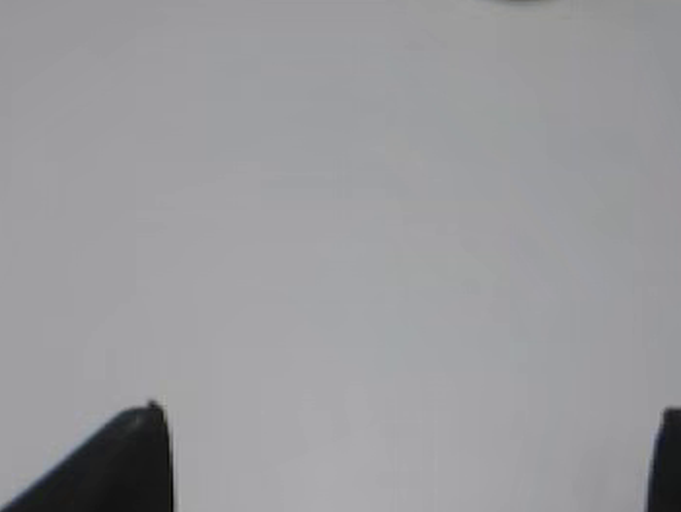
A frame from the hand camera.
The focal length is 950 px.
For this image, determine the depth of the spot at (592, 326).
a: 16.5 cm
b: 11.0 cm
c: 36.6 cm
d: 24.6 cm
c
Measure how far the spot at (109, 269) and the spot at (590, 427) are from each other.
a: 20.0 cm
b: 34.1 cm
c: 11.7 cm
a
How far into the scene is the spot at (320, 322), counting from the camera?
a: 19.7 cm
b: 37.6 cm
b
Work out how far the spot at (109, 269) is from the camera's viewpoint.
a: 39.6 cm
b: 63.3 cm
a
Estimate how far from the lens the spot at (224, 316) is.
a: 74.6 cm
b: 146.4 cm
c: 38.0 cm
c
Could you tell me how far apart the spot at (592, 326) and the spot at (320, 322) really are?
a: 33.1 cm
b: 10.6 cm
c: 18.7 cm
b
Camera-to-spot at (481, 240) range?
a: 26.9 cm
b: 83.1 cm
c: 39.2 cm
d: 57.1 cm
c
